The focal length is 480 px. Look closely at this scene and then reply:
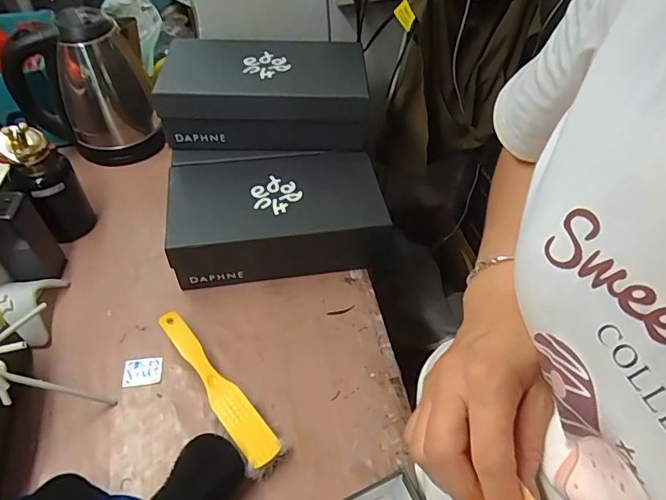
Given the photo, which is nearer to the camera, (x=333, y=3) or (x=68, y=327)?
(x=68, y=327)

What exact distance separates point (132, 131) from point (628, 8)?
0.777 metres

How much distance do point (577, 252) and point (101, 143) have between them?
30.61 inches

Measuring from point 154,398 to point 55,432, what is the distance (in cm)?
11.0

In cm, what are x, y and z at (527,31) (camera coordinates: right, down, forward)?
(33.6, -37.6, 82.6)

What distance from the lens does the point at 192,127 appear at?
2.255 ft

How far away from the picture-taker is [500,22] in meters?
0.809

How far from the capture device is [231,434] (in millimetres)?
523

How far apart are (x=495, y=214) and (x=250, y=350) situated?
1.238 ft

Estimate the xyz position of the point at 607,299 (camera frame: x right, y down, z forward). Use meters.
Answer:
(0.121, 0.022, 0.212)

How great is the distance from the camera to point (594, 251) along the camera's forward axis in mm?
219

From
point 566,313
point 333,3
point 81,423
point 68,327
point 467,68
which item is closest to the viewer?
point 566,313

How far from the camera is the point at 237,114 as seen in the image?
2.216 ft

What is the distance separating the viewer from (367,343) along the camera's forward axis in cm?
63.7

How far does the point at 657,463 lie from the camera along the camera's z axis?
0.621ft

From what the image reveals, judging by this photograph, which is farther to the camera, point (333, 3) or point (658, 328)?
point (333, 3)

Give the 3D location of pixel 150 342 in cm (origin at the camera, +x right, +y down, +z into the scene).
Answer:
(-23.6, 12.0, 62.2)

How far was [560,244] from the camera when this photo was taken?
0.771ft

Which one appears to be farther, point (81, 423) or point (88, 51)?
point (88, 51)

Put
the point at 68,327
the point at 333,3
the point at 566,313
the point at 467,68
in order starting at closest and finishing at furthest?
the point at 566,313 < the point at 68,327 < the point at 333,3 < the point at 467,68

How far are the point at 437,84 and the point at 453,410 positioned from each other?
708 millimetres

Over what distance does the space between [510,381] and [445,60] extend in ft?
2.336

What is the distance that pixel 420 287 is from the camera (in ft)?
3.903
